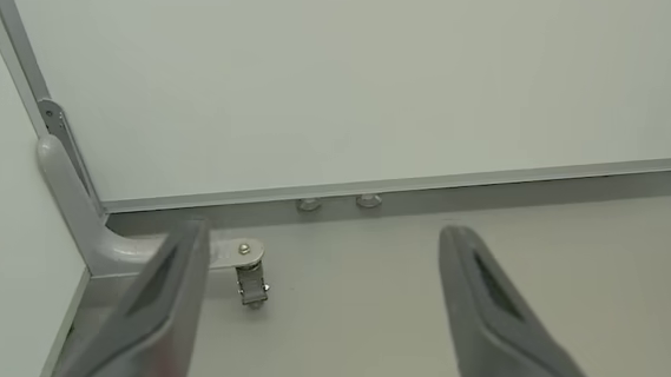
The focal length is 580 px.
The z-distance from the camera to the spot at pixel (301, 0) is 25.1 in.
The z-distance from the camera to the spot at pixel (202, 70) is 26.5 in.
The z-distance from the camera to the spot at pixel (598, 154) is 30.8 in.
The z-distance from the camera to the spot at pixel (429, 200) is 34.4 in.
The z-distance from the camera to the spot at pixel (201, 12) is 25.0 in.
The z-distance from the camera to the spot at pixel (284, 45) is 26.1 in.
